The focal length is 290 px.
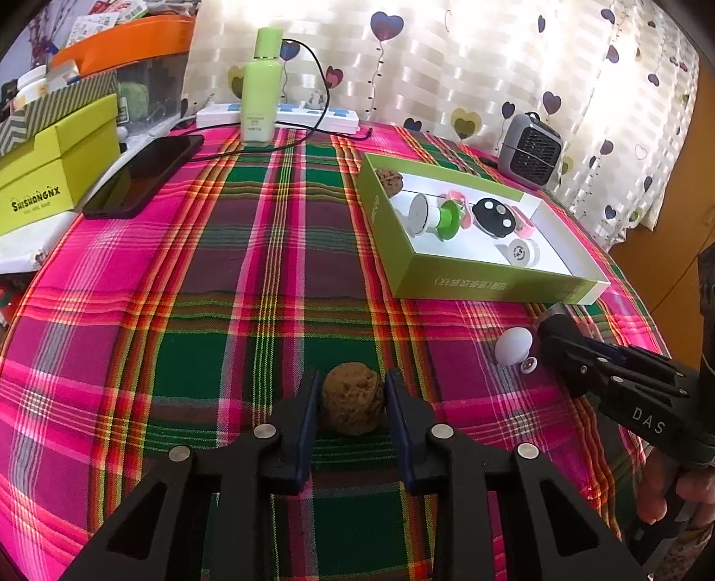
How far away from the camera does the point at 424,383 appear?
13.7 cm

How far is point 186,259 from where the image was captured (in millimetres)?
159

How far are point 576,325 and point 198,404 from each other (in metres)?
0.24

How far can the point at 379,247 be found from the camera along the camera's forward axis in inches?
7.61

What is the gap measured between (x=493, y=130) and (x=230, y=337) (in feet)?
2.25

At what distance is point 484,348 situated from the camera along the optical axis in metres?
0.16

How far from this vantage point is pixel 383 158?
0.25m

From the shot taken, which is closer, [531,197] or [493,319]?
[493,319]

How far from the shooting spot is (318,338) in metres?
0.14

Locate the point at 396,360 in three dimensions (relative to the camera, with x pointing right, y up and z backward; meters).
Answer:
(0.020, -0.036, -0.143)

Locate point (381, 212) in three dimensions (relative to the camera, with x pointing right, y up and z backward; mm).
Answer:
(16, 54, -193)

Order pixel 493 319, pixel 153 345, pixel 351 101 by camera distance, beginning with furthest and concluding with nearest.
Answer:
pixel 351 101
pixel 493 319
pixel 153 345

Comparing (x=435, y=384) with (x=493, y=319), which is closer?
(x=435, y=384)

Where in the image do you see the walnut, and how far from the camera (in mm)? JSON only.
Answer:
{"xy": [352, 398], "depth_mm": 103}

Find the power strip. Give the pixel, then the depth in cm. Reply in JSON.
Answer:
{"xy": [301, 114], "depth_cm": 36.0}

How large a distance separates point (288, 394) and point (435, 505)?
8.3cm

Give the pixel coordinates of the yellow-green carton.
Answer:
(46, 179)

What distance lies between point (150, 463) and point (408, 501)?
0.368 feet

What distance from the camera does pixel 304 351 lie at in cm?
13.5

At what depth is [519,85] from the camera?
17.81 inches

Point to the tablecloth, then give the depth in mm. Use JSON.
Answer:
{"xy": [259, 277], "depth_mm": 161}
